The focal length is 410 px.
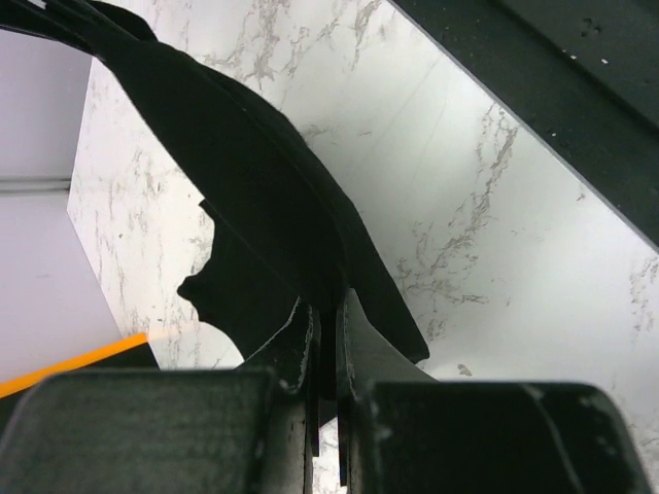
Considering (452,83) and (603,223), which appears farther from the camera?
(452,83)

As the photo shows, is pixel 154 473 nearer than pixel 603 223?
Yes

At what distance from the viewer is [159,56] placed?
0.15 metres

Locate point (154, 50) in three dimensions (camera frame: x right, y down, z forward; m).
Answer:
(-0.066, -0.073, 0.147)

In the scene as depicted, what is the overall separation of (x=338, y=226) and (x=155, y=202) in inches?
19.87

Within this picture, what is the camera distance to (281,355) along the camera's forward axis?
0.284 ft

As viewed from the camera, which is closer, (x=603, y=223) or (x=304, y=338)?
(x=304, y=338)

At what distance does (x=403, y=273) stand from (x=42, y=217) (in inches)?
32.11

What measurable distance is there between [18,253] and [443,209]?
0.80m

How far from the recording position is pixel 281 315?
40.1cm

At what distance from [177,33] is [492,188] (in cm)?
41.2

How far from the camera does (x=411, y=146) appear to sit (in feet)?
0.95

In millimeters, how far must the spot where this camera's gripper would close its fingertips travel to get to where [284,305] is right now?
252

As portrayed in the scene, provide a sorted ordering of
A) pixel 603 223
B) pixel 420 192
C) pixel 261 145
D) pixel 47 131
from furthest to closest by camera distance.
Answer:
pixel 47 131 > pixel 420 192 > pixel 603 223 > pixel 261 145

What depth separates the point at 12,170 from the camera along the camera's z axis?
78.1 cm

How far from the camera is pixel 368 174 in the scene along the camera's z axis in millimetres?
317

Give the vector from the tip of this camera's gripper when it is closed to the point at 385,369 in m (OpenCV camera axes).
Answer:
(0.011, 0.005, -0.071)

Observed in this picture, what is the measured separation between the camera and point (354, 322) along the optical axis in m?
0.11

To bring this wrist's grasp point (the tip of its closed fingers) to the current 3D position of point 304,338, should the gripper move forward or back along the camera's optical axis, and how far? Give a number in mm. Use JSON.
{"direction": "back", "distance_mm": 53}

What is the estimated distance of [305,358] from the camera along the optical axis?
0.278 feet

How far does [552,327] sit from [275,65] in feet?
1.02

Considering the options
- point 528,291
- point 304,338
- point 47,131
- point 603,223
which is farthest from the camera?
point 47,131

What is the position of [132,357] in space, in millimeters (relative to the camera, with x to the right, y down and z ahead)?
(-323, 174, 638)

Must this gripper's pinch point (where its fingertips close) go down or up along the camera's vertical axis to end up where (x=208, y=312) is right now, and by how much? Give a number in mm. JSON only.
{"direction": "down", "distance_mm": 58}

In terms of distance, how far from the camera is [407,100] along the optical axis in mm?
285

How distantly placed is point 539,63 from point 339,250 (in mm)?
182

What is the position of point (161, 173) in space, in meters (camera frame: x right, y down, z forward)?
(-0.235, -0.102, 0.542)
